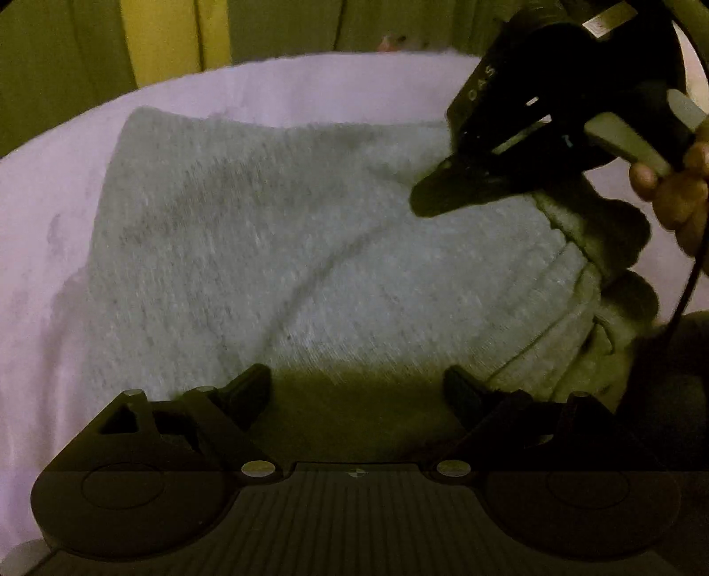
Of the two, the surface at column 313, row 403 and the surface at column 188, row 68, the one nearest the camera is the surface at column 313, row 403.
Of the two, the surface at column 406, row 79 and the surface at column 329, row 297, the one nearest the camera is the surface at column 329, row 297.
The distance from the camera to the surface at column 418, row 309 comes out to 16.8 centimeters.
The picture puts the surface at column 344, row 350 at a depth of 15.5 centimeters.
Straight-line distance, the surface at column 418, row 309 to the surface at column 344, row 350: 4.3 centimeters.
The surface at column 248, row 321 is at a depth of 15.8 centimeters.
In the real scene, the surface at column 248, row 321 and the surface at column 329, row 297 are separated by 4.2 centimeters, point to point.
The surface at column 406, row 79 and the surface at column 188, row 68 are 84.8 centimeters apart.
